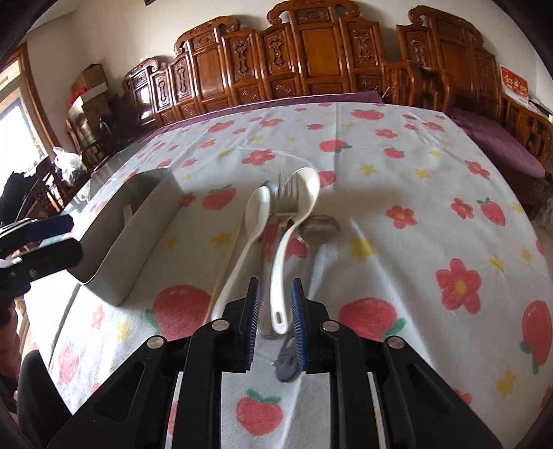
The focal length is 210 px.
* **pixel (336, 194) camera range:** 9.5 inches
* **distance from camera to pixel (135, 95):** 49.4 inches
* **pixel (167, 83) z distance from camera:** 45.4 inches
